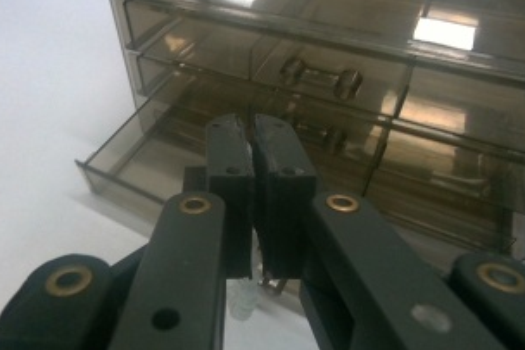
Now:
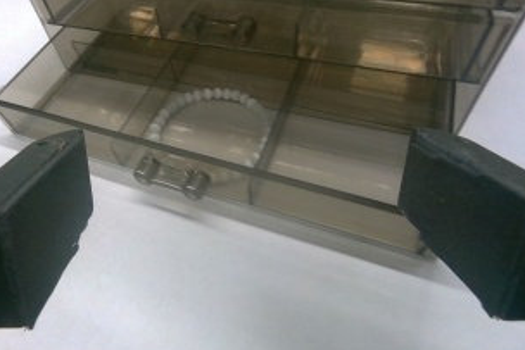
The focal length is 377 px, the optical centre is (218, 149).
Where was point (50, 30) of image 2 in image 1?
[138, 100]
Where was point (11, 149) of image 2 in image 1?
[89, 209]
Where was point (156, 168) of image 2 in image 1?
hidden
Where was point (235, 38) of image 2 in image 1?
[322, 144]
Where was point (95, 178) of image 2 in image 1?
hidden
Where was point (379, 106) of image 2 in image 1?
[443, 215]
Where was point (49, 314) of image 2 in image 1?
out of view
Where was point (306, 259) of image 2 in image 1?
out of view
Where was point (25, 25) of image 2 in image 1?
[102, 79]
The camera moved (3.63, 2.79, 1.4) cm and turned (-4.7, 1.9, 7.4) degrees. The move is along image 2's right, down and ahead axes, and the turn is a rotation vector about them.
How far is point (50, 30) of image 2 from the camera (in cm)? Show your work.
Match in image 1: (138, 100)
Lens distortion: small
With the camera's turn undone = (138, 100) rotated by (4.7, -1.9, -7.4) degrees = (116, 80)
Parallax in x = 116 − 50 = 66 px
Pixels from centre = 116 − 218 = -102 px
Depth = (focal length × move right − pixels from centre × move ahead) / parallax = (377 × 3.63 − (-102) × 1.4) / 66 = (1368.51 − (-142.8)) / 66 = 1511.31 / 66 = 22.9 cm
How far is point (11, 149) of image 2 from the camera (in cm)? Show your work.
Match in image 1: (89, 209)
Lens distortion: small
With the camera's turn undone = (89, 209) rotated by (4.7, -1.9, -7.4) degrees = (83, 195)
Parallax in x = 83 − 11 = 72 px
Pixels from centre = 83 − 218 = -135 px
Depth = (focal length × move right − pixels from centre × move ahead) / parallax = (377 × 3.63 − (-135) × 1.4) / 72 = (1368.51 − (-189)) / 72 = 1557.51 / 72 = 21.6 cm
